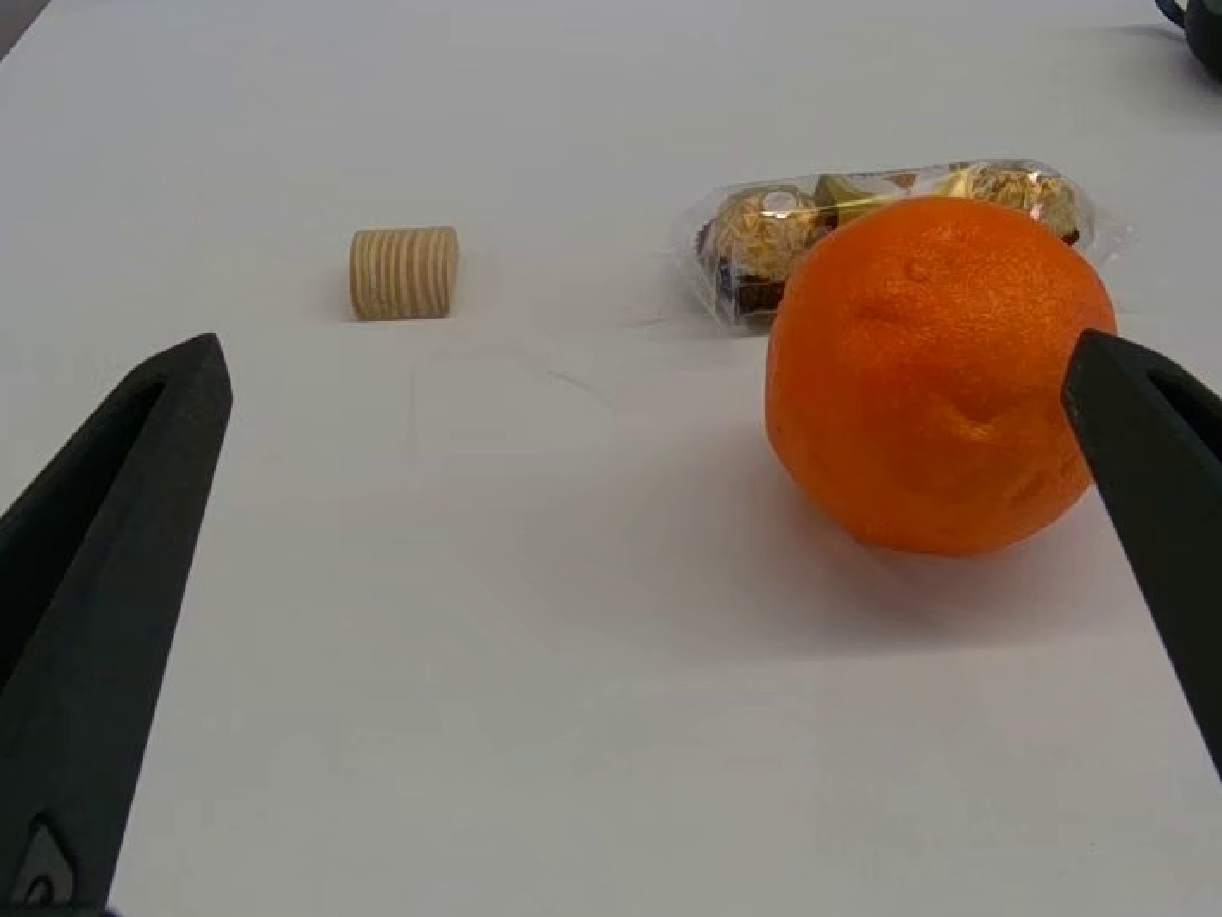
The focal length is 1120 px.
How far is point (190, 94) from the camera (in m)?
0.472
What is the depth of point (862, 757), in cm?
22.3
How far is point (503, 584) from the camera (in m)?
0.262
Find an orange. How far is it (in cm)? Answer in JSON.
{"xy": [941, 306], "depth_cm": 21.6}
